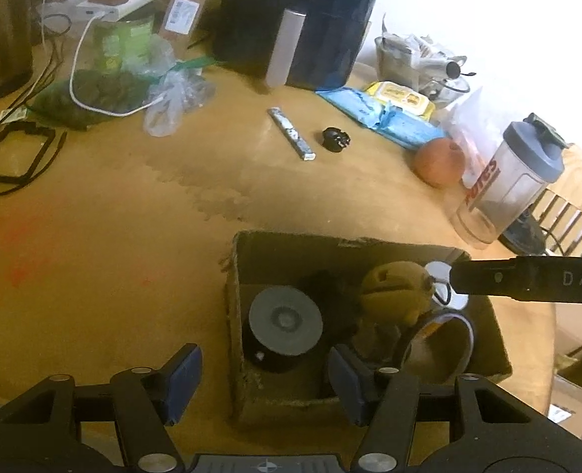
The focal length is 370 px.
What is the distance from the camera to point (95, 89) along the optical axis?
402 millimetres

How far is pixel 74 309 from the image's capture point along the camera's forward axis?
0.268 meters

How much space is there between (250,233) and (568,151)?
69.2cm

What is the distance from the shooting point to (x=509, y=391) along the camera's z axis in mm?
339

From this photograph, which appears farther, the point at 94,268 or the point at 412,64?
the point at 412,64

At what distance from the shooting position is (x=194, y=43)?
643 millimetres

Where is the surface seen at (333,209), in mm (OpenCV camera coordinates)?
(50, -32, 435)

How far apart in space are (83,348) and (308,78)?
541 mm

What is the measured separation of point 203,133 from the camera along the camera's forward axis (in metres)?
0.461

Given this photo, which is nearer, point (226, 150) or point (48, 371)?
point (48, 371)

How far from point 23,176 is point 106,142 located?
11.1 centimetres

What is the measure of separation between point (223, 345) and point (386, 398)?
0.228 metres

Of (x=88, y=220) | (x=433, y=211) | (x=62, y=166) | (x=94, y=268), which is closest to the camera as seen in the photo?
(x=94, y=268)

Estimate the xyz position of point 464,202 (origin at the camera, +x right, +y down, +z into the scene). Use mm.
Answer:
(240, -51, 475)

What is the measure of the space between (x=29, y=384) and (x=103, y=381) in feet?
0.208

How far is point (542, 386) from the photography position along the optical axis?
0.356 m

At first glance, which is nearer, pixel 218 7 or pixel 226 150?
pixel 226 150

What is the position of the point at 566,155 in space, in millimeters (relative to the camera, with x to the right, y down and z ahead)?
(562, -176, 591)

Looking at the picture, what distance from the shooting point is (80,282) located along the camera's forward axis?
0.934 ft

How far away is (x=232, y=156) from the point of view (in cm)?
44.6

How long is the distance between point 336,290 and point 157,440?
11.59 inches

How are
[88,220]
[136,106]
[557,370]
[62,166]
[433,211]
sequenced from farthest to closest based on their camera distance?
1. [557,370]
2. [433,211]
3. [136,106]
4. [62,166]
5. [88,220]

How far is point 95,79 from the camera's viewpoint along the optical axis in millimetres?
408
